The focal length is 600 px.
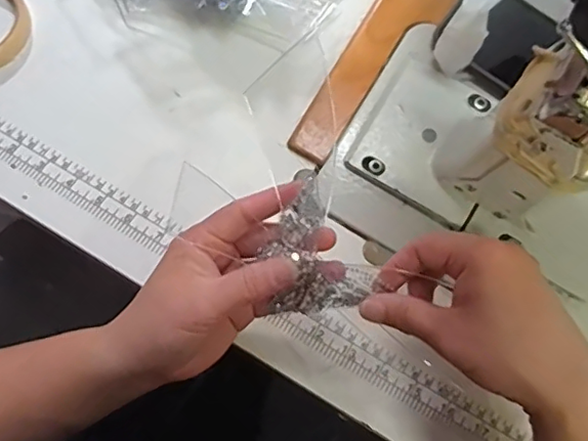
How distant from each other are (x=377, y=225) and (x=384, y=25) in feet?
0.540

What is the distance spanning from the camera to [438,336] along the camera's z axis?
0.305 metres

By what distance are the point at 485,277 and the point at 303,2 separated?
302 millimetres

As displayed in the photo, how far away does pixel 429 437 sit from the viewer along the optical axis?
39.9cm

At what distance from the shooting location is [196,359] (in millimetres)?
357

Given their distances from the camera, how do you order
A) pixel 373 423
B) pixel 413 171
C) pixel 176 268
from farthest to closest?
1. pixel 413 171
2. pixel 373 423
3. pixel 176 268

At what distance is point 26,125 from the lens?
0.452 metres

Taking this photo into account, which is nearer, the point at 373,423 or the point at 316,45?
the point at 373,423

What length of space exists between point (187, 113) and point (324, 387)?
228mm

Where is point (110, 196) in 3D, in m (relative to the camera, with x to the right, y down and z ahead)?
(-0.133, -0.017, 0.437)

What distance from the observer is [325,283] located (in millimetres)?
344

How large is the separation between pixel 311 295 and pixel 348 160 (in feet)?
0.438

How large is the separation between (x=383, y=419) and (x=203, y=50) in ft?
1.018

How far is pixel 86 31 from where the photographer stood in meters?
0.478

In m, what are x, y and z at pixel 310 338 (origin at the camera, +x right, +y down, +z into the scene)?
(0.012, 0.081, 0.414)

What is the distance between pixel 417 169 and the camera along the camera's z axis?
1.438 ft

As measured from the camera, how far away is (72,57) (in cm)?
46.8

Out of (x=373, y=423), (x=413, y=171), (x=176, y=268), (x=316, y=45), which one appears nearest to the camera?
(x=176, y=268)

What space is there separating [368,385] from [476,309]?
0.137 meters

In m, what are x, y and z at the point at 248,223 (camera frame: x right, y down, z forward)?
(-0.027, 0.002, 0.354)

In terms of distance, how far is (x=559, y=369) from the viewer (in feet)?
0.889

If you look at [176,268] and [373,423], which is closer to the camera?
[176,268]
